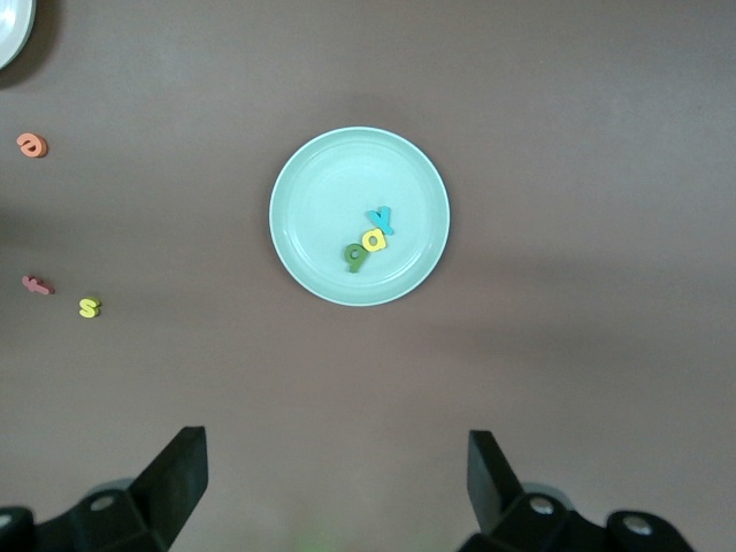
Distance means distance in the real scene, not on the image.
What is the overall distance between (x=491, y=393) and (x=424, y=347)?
0.11 meters

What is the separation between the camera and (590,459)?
0.60m

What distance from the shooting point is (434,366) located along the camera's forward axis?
565 millimetres

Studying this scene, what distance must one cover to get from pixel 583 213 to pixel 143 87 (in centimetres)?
51.4

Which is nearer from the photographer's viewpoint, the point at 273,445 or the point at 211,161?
the point at 211,161

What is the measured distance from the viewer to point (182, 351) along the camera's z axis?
0.57 meters

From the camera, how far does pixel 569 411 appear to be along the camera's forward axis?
0.58 metres

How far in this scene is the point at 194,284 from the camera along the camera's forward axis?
21.42 inches

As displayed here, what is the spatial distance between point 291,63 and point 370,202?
0.560 feet

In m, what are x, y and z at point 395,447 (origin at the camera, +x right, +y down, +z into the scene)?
(0.032, 0.230, 0.599)

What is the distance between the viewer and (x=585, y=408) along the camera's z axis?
0.58 meters

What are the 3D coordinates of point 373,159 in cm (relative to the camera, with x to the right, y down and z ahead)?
(0.2, -13.1, 49.2)

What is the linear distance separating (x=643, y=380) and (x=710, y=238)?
0.19 meters

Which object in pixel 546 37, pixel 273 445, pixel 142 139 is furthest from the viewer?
pixel 273 445

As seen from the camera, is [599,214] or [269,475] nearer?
[599,214]

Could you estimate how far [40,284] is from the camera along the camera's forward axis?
0.54 meters

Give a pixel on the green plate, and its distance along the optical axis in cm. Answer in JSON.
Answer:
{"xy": [312, 173], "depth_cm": 49.4}

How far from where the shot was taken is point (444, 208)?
19.31 inches
